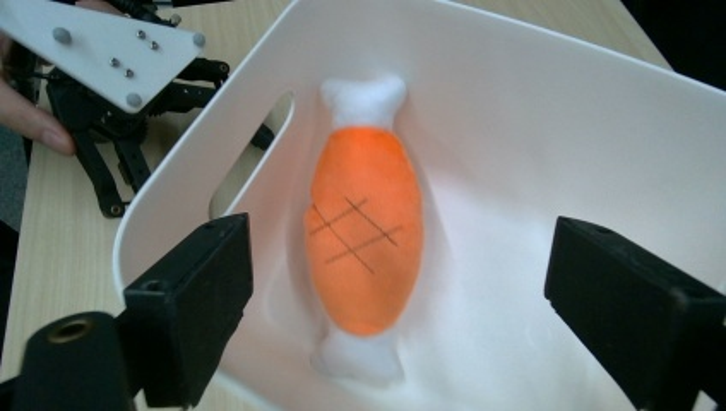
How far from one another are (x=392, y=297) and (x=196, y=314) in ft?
0.58

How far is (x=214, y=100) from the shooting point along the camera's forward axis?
153 millimetres

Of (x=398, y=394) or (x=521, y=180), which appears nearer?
(x=398, y=394)

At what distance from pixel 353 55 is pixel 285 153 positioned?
2.86 inches

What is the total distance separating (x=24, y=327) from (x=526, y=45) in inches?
14.03

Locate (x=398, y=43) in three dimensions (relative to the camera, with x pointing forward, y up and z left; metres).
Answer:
(0.217, 0.094, -0.021)

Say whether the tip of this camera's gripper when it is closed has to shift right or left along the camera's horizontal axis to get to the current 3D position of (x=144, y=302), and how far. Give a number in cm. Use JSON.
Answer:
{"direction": "left", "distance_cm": 4.4}

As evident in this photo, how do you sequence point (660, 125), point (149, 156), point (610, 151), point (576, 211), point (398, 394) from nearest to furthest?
point (660, 125) < point (610, 151) < point (398, 394) < point (576, 211) < point (149, 156)

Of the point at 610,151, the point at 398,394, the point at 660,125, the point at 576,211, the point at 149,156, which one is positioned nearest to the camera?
the point at 660,125

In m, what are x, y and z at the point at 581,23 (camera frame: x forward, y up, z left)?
(0.397, 0.196, -0.235)

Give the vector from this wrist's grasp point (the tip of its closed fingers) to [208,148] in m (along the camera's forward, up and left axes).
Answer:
(0.046, 0.031, 0.075)

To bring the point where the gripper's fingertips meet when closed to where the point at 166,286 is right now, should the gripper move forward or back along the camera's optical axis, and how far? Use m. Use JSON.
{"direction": "back", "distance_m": 0.051}

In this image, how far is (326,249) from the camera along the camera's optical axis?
228mm

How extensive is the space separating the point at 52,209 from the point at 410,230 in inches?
10.75

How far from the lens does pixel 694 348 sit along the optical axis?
0.202 ft

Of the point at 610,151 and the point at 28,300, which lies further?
the point at 28,300

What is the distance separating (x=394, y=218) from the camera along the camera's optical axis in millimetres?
230

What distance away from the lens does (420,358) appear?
0.814 ft

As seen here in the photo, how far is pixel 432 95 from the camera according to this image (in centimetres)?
24.0

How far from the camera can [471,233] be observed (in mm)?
286

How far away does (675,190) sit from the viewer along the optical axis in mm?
213

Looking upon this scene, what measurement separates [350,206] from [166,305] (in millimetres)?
169

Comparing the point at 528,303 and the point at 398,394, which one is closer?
the point at 398,394

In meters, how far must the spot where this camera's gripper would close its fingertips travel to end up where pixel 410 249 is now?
0.13

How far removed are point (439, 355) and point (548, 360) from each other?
7.5 cm

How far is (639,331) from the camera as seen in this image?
69 mm

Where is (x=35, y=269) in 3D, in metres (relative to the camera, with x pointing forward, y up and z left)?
(0.265, -0.046, 0.234)
